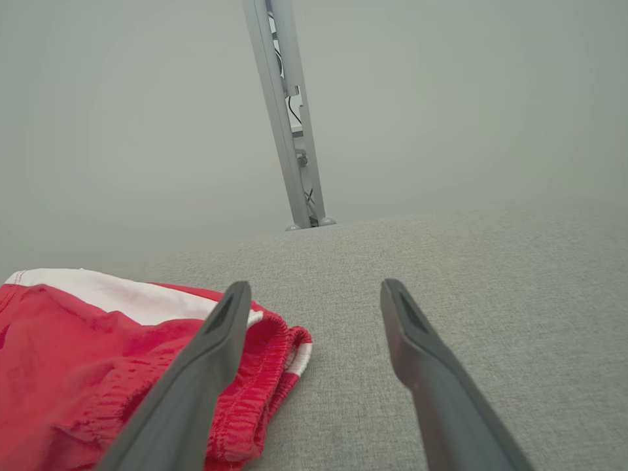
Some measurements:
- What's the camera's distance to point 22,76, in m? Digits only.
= 0.581
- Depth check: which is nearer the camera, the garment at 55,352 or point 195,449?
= point 195,449
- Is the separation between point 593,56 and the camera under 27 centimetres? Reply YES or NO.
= NO
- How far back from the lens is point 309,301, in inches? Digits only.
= 10.0
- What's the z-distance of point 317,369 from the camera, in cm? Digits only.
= 19.3
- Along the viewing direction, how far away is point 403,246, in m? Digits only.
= 0.315
